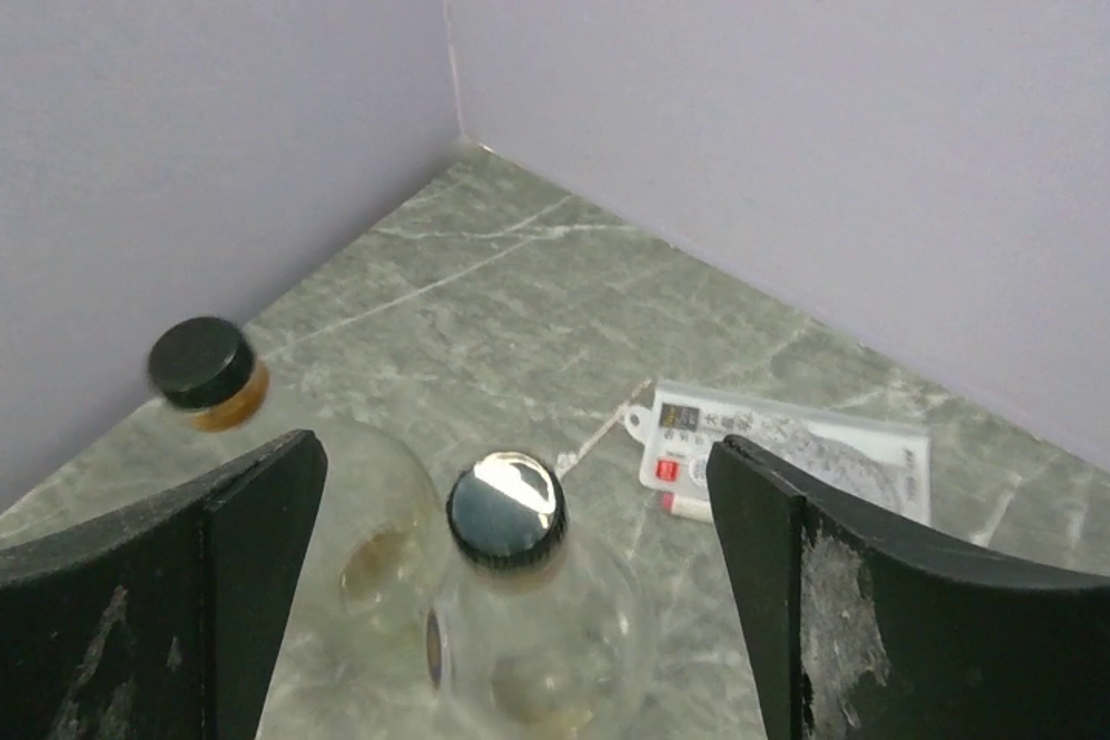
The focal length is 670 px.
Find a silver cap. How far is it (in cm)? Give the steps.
Pixel: (507, 511)
Edge pixels: (506, 450), (506, 572)
Size in the image = 572 - 450 = 122 px
Actual size ~ 2.8 cm
Depth = focal length * actual size / size in the image = 670 * 2.8 / 122 = 15.4 cm
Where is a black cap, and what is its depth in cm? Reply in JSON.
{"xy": [202, 363], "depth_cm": 18.7}
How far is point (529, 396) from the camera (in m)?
0.472
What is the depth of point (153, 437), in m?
0.476
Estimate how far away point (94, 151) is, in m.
0.407
